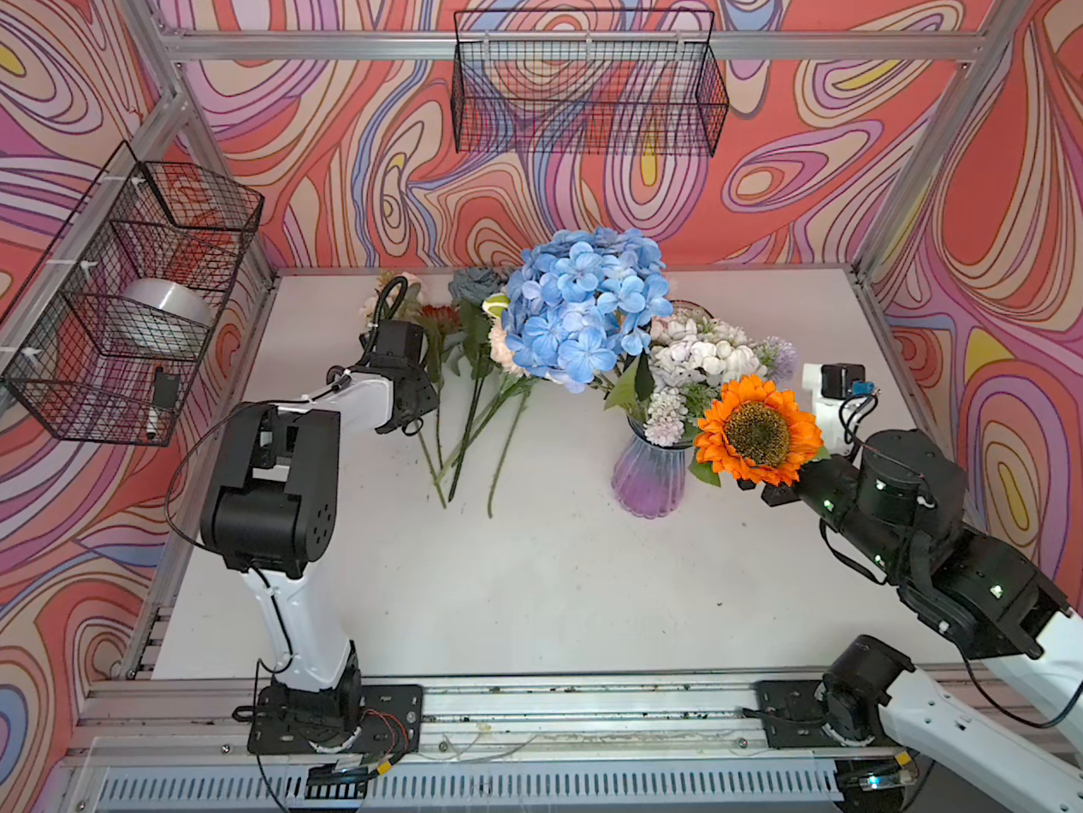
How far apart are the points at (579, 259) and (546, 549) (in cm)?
48.3
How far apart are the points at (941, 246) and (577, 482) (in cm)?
73.5
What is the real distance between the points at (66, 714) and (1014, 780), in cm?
97.7
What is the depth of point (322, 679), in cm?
61.8
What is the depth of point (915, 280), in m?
1.14
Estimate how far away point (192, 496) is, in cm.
97.3
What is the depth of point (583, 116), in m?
1.05
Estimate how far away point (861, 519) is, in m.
0.54
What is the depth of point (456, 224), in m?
1.20
